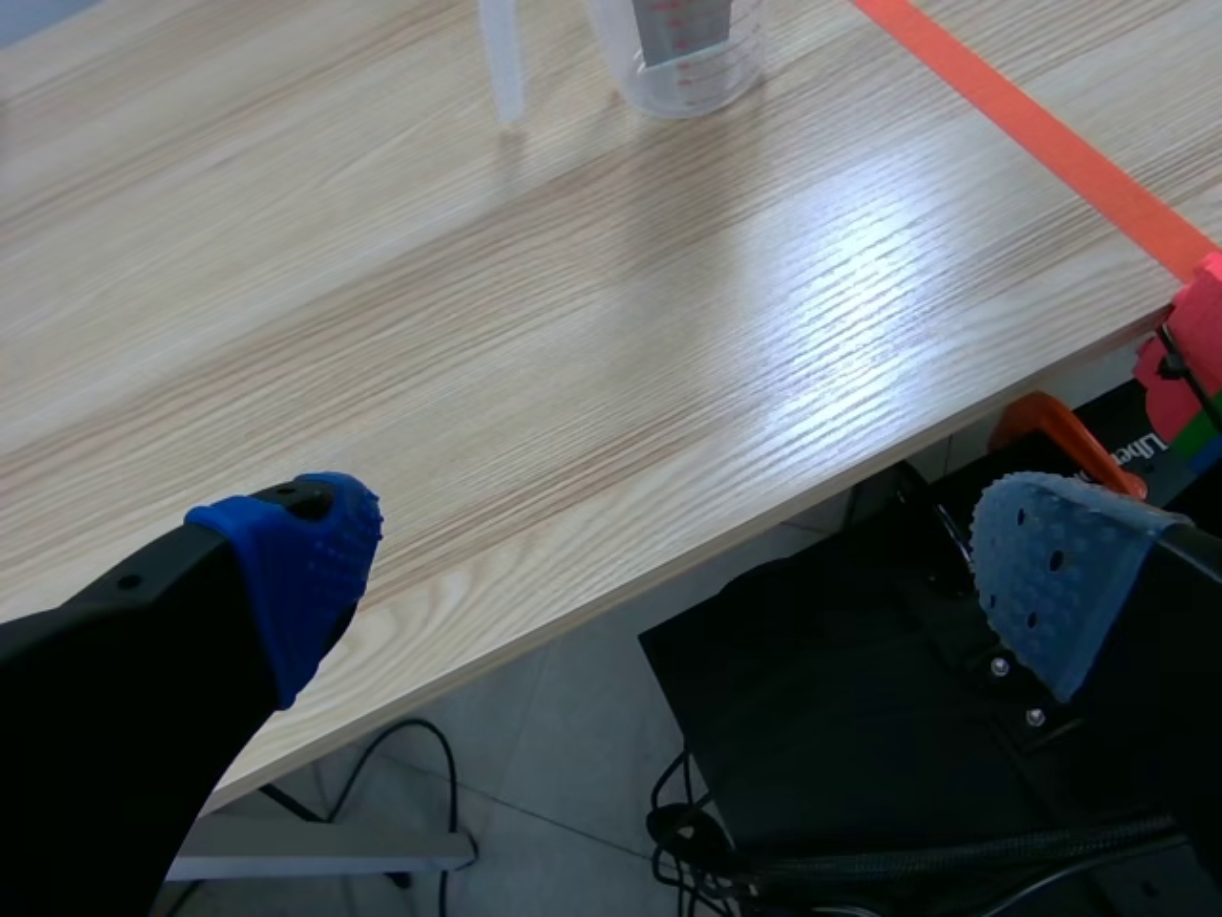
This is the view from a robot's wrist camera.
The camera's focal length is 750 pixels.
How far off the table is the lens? It's 24.8 cm up.
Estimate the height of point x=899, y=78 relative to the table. It's 0.0 cm up.
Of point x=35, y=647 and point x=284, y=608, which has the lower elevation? It's point x=284, y=608.
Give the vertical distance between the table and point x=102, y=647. Its height is 19.4 cm.
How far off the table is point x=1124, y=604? It's 15.9 cm up.
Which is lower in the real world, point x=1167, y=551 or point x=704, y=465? It's point x=704, y=465.
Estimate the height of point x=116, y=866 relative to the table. It's 18.2 cm up.
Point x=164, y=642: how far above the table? Its height is 18.7 cm.
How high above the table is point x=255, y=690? Its height is 17.0 cm.
